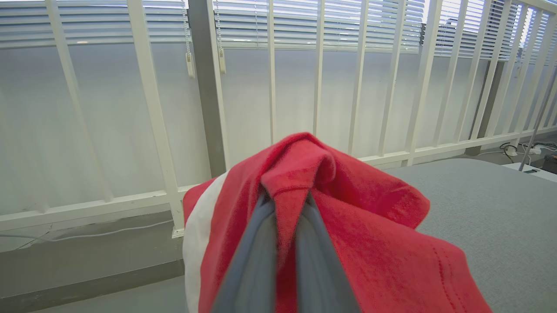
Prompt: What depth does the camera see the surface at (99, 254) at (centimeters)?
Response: 67.0

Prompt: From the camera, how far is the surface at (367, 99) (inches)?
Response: 38.8

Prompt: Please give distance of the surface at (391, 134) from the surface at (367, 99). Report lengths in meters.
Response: 0.250

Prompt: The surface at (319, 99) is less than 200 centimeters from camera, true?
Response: Yes.

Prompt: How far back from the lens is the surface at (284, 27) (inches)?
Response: 30.5

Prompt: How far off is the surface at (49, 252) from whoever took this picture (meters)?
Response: 0.670

